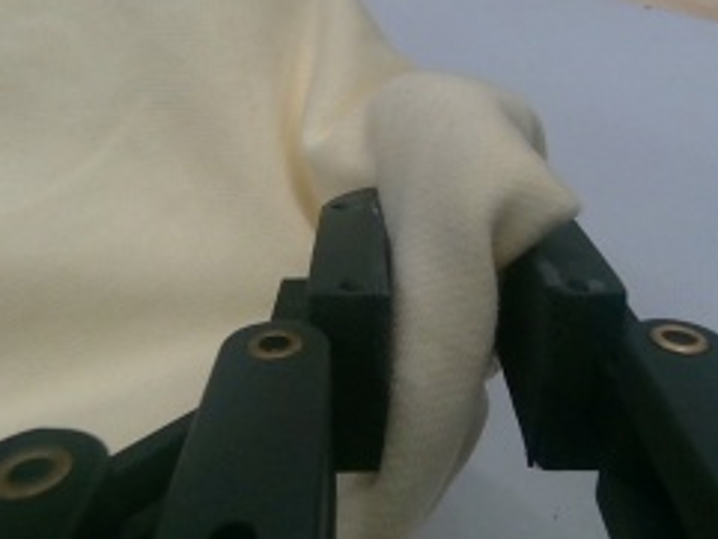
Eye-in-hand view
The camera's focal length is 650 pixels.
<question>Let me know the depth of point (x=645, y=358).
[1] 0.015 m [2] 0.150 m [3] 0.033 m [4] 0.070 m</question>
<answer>4</answer>
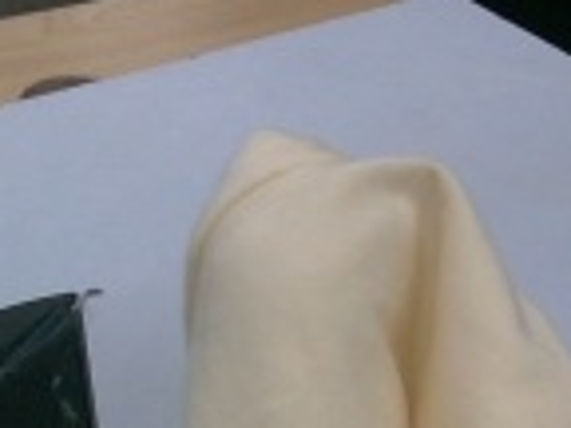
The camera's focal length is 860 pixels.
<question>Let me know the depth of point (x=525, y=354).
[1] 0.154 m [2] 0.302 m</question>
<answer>1</answer>
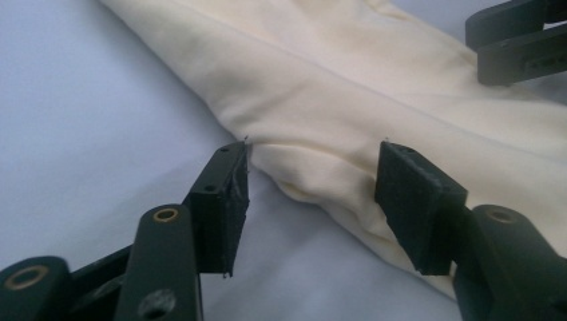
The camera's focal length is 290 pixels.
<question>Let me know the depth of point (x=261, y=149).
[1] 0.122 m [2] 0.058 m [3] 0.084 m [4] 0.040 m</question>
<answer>1</answer>
